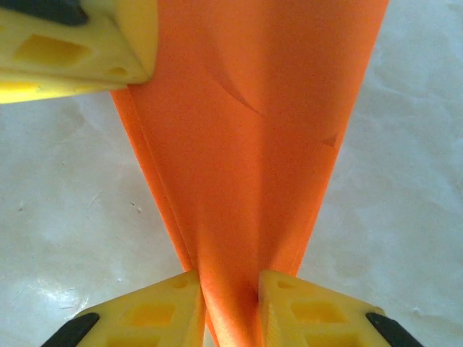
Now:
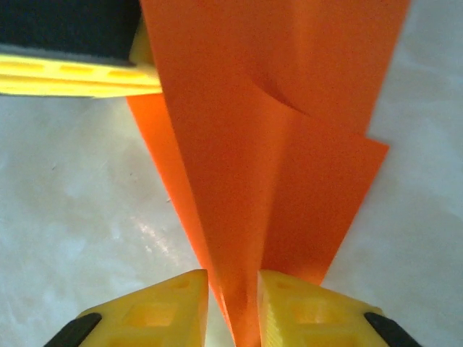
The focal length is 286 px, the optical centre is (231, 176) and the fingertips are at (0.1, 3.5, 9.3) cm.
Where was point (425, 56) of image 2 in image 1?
[392, 83]
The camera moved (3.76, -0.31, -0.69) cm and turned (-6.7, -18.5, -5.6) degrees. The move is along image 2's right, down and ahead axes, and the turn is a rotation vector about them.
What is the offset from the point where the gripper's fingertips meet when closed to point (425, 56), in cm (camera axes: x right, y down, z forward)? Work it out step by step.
Match in image 1: (392, 83)
Lens distortion: small
Corrected for the turn = (392, 83) rotated by (6.7, 18.5, 5.6) degrees = (578, 36)
Disparity in x = 578 - 425 = 153 px
Pixels from centre = 578 - 231 = 347 px
Depth = (focal length · move right - pixels from centre · move ahead) / disparity = (286 · 3.76 - 347 · (-0.69)) / 153 = (1075.36 - (-239.43)) / 153 = 1314.79 / 153 = 8.6 cm
Right of the camera = (x - centre x) · depth / focal length = (425 - 231) · 8.6 / 286 = 5.8 cm
Down from the camera = (y - centre y) · depth / focal length = (56 - 176) · 8.6 / 286 = -3.6 cm
Offset = (right, down, depth) - fingertips = (5.8, -3.6, 8.6) - (0.1, 3.5, 9.3) = (5.7, -7.1, -0.7) cm
Between the fingers? no
